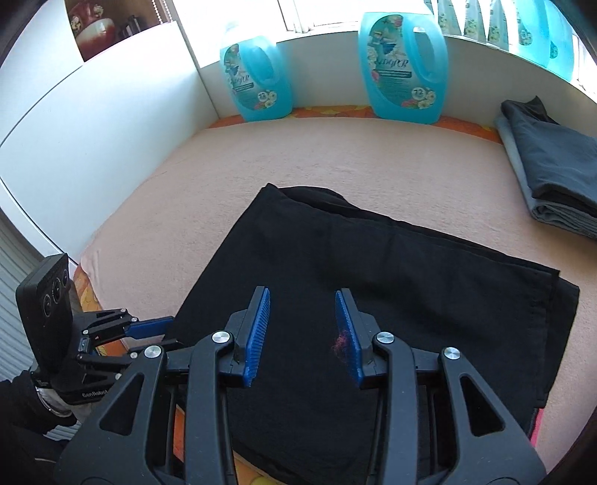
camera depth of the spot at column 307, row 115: 46.8cm
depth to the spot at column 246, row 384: 6.1cm
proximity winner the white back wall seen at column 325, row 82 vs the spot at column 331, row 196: The spot at column 331, row 196
